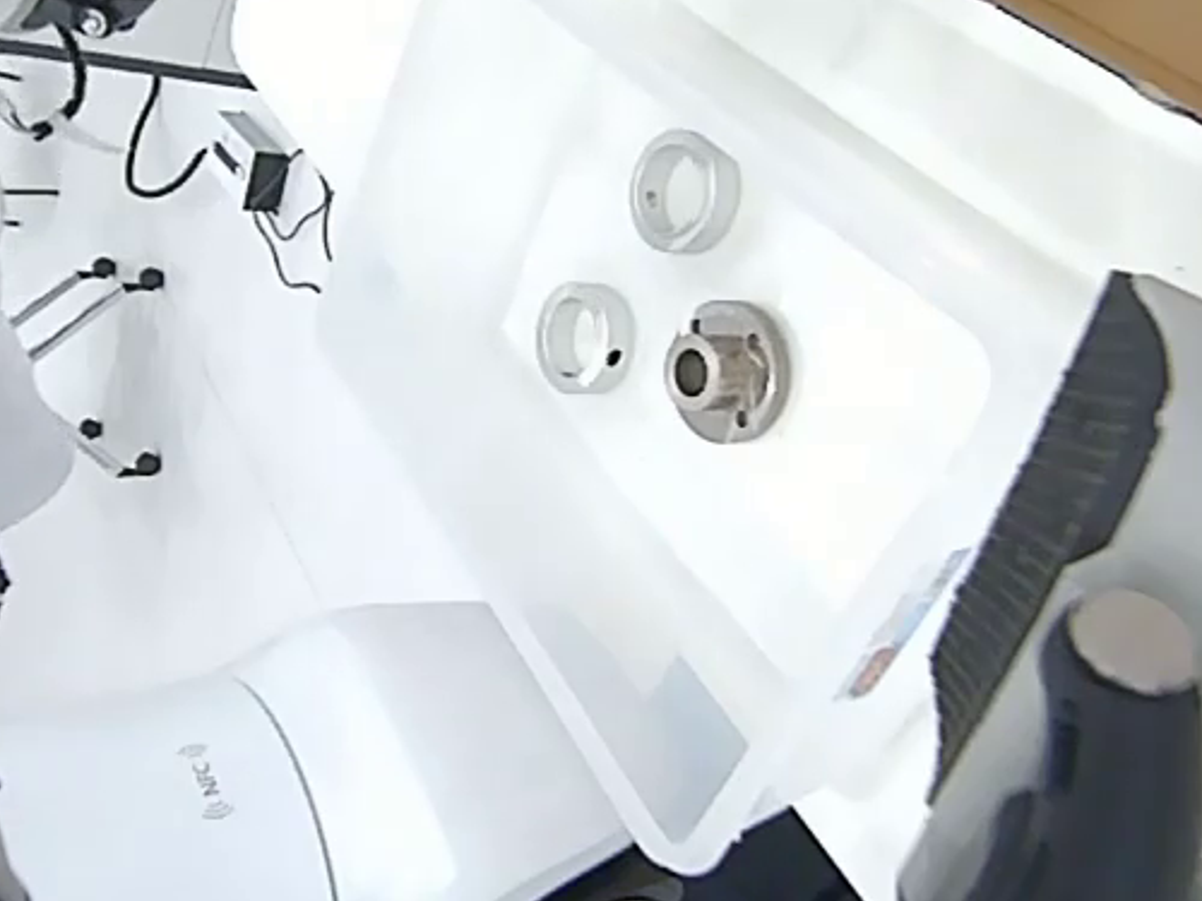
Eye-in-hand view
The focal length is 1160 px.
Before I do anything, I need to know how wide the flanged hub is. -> About 4.7 cm.
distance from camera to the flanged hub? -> About 43.1 cm.
